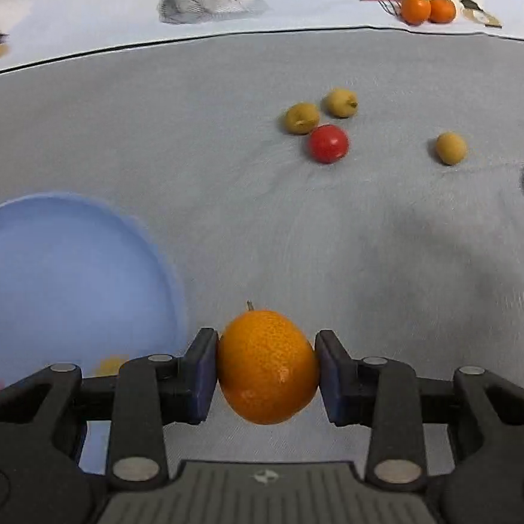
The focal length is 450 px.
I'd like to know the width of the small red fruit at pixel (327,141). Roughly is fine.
Approximately 32 millimeters.
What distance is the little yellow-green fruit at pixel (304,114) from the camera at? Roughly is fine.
Approximately 350 millimeters.
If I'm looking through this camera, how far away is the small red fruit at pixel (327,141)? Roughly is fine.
Approximately 336 millimeters.
